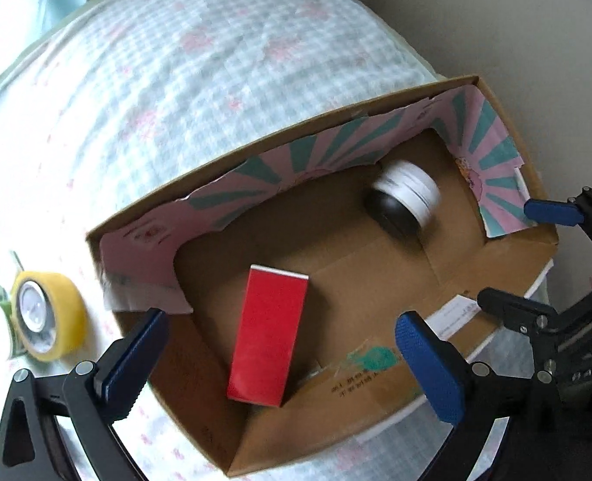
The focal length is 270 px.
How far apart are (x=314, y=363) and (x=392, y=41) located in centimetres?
38.3

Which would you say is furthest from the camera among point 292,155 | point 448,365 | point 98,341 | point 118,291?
point 98,341

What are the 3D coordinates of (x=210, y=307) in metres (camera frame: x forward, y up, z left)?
(0.211, -0.056, 0.071)

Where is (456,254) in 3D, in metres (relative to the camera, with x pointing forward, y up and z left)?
(0.237, -0.014, -0.164)

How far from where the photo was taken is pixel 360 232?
23.2cm

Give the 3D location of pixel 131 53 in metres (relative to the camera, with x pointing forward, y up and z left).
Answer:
(0.228, 0.237, 0.206)

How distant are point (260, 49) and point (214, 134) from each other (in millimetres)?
122

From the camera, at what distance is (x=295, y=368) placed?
0.703ft

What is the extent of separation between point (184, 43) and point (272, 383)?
0.364 m

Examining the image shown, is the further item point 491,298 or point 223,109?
point 223,109

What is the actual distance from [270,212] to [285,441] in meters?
0.176

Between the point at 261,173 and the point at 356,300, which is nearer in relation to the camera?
the point at 261,173

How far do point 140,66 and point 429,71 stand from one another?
14.35 inches

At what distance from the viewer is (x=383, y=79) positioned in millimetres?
253

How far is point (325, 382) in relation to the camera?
0.596 ft

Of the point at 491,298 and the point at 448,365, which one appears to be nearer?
the point at 448,365

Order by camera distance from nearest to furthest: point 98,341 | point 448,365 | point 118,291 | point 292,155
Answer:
point 448,365
point 118,291
point 292,155
point 98,341

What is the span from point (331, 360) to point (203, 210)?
0.165m

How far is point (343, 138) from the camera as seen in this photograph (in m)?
0.165

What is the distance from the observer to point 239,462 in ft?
0.404

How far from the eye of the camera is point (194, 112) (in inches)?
9.01

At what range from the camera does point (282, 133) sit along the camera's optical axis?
5.26 inches

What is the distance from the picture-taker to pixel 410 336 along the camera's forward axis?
9.8 centimetres
